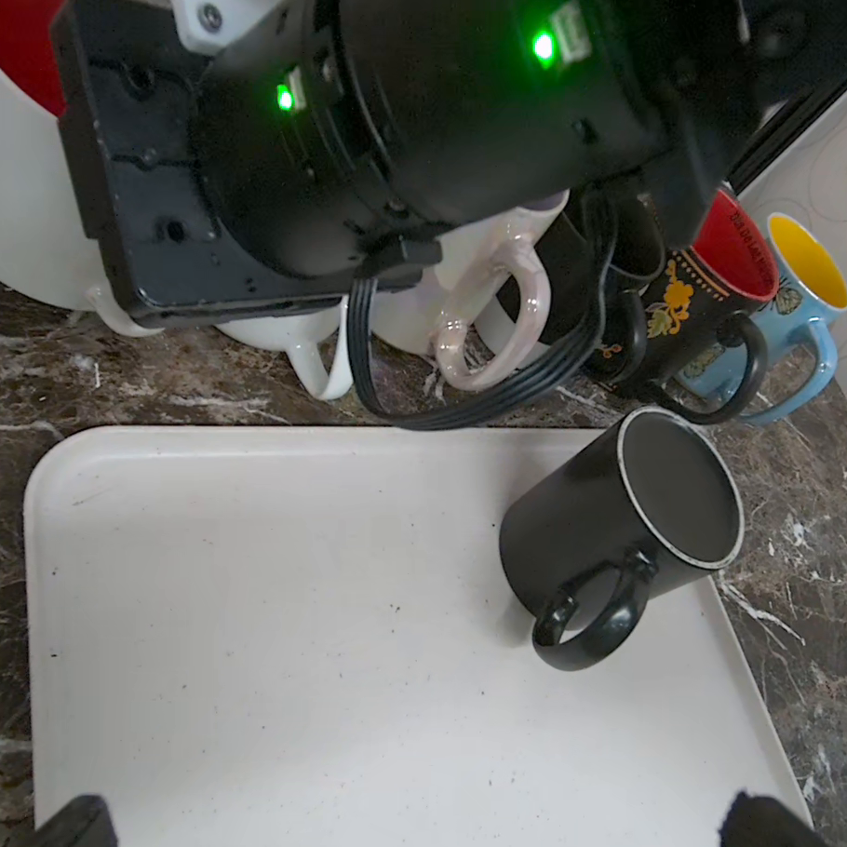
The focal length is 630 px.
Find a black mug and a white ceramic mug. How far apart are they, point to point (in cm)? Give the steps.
Black mug: at (626, 524), depth ≈ 27.8 cm
White ceramic mug: at (422, 319), depth ≈ 35.7 cm
Difference across the image ≈ 13.9 cm
Depth difference = 35.7 - 27.8 = 7.9 cm
Distance = √(difference across the image² + depth difference²) = √(13.9² + 7.9²) = 16.0 cm
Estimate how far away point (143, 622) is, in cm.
24.9
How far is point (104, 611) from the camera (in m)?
0.244
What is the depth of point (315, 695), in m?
0.270
